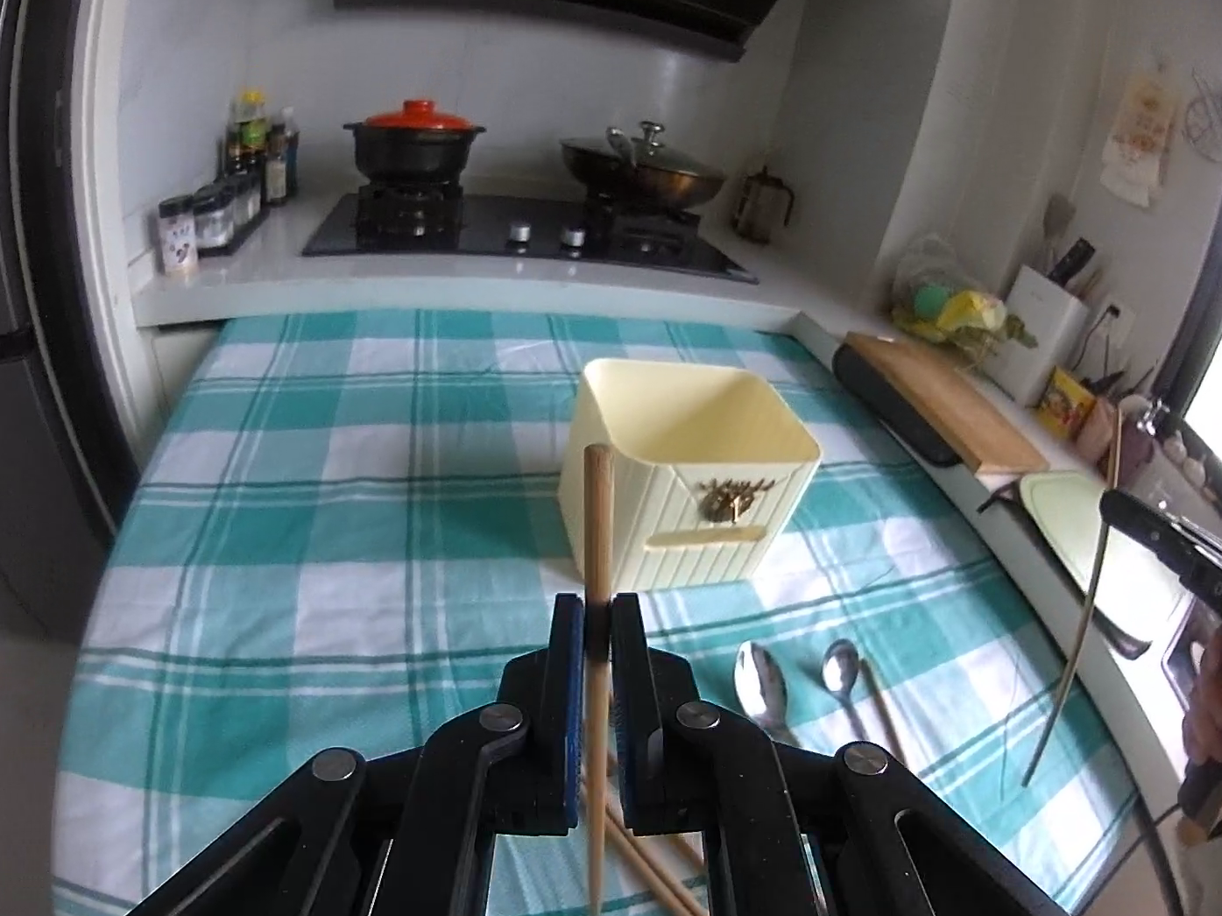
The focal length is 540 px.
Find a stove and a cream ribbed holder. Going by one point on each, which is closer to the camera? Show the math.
Stove: at (378, 218), depth ~ 77.6 cm
Cream ribbed holder: at (700, 475), depth ~ 33.1 cm
Depths: 33.1 < 77.6
Closer: cream ribbed holder
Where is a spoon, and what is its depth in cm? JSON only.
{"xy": [759, 680], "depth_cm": 33.5}
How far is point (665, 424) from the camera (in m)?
0.451
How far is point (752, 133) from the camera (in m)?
1.138
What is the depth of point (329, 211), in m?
0.846
